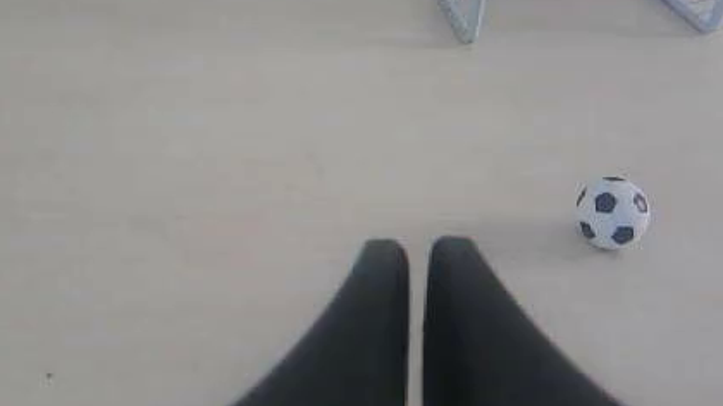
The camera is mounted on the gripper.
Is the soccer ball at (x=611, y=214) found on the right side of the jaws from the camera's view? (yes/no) Yes
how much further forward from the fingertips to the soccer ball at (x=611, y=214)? 25.9cm
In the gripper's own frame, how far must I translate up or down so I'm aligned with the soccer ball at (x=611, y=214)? Down by 11.3cm
